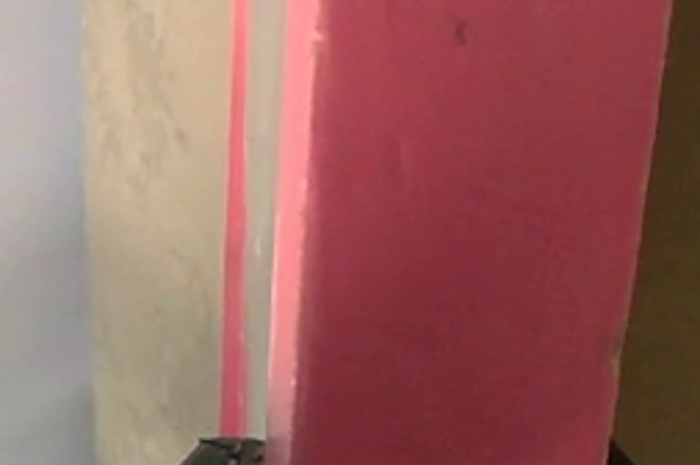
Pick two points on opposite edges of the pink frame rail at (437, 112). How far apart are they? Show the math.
True span ~ 2.4 cm
Edge pixels: (287, 105), (658, 123)
Span in the image = sqrt((658 - 287)**2 + (123 - 105)**2) = 371 px
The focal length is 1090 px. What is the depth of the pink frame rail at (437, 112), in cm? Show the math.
Depth = focal length * true span / span in the image = 1090 * 2.4 / 371 = 7.1 cm
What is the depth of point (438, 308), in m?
0.072
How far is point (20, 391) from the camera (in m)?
0.804
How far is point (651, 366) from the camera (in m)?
0.216
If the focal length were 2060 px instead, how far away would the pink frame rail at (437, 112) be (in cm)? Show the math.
Depth = focal length * true span / span in the image = 2060 * 2.4 / 371 = 13.3 cm
